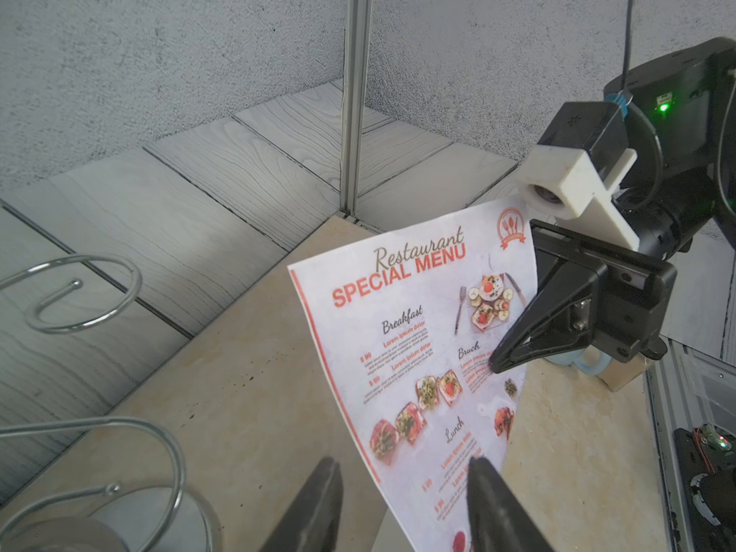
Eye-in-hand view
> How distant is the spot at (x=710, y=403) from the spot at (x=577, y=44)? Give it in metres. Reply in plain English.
The actual distance between the spot at (x=577, y=44) and the spot at (x=710, y=403) is close to 0.609m.
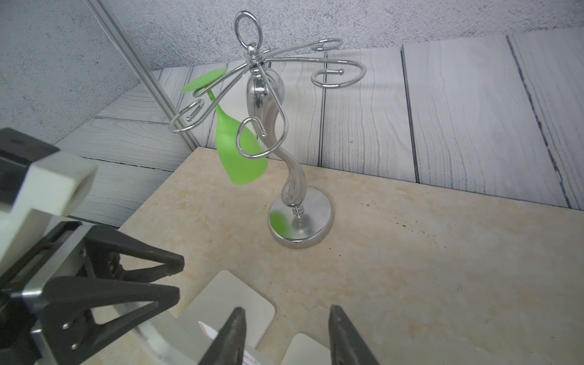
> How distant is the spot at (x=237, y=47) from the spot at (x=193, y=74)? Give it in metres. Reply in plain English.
The actual distance between the spot at (x=193, y=74) and the spot at (x=237, y=47) is close to 0.174m.
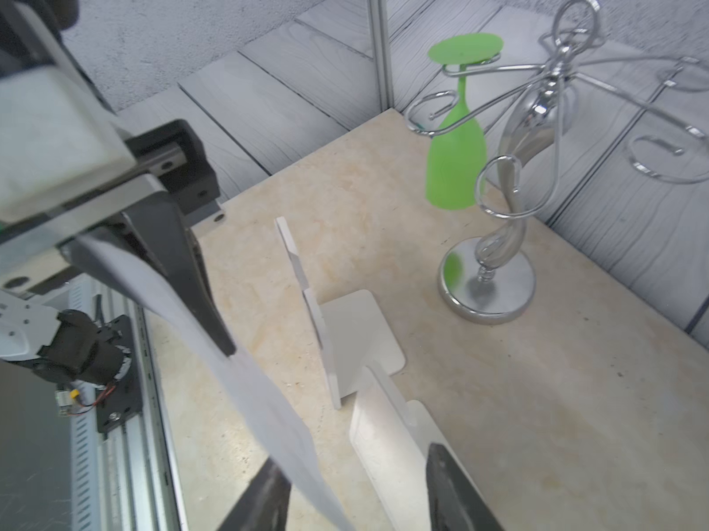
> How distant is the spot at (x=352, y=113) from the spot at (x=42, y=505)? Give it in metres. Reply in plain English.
The actual distance between the spot at (x=42, y=505) and the spot at (x=352, y=113) is close to 0.897m.
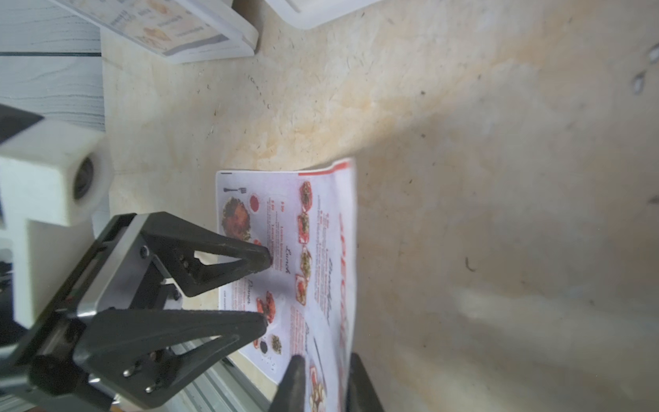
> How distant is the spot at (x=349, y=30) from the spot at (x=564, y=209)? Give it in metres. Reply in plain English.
The actual distance between the spot at (x=564, y=209) and the spot at (x=349, y=30) is close to 0.110m.
